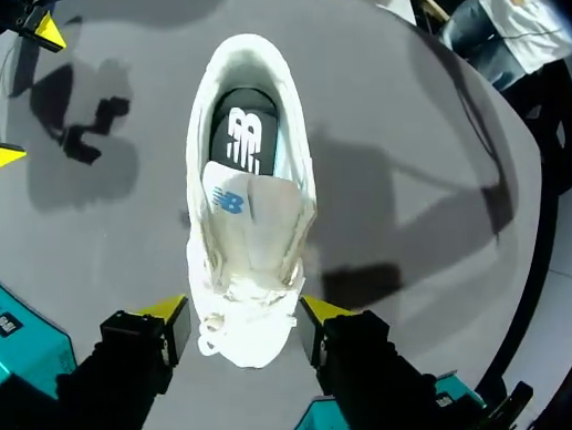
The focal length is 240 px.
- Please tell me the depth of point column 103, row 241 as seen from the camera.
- 21.4 centimetres
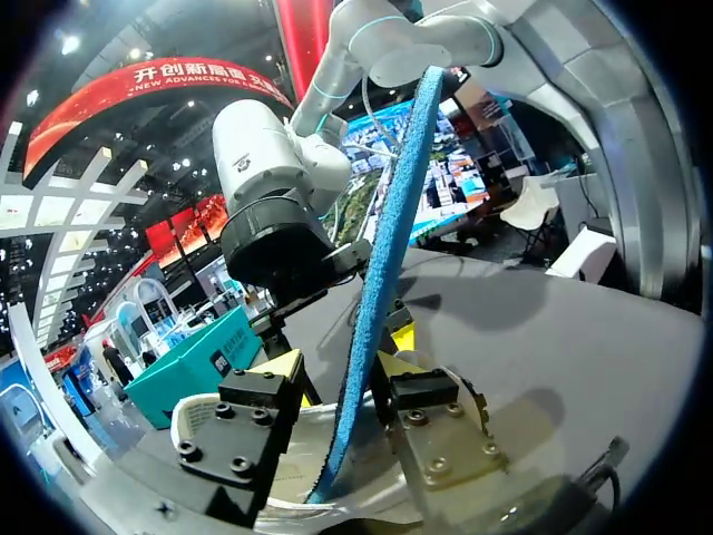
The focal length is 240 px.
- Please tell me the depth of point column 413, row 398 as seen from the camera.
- 6.9 centimetres
